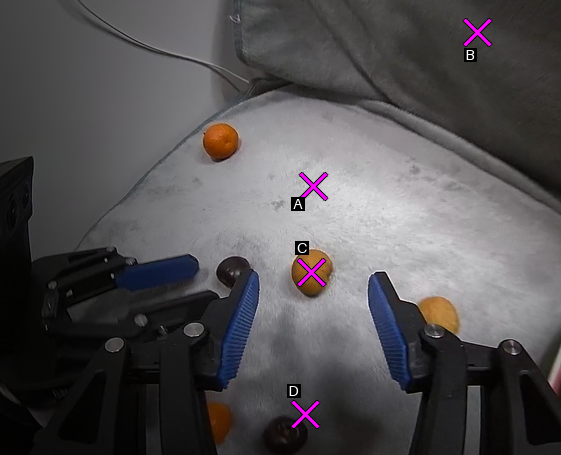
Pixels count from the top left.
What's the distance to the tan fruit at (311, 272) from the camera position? Its depth is about 158 millimeters.
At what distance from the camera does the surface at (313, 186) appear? Estimated at 215 millimeters.
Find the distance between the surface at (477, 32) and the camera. That's 101 millimeters.
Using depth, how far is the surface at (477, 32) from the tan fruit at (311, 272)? Just about 181 millimeters.
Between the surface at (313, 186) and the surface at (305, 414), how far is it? It comes to 164 millimeters.
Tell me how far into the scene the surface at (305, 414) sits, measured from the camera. Roughly 128 millimeters.
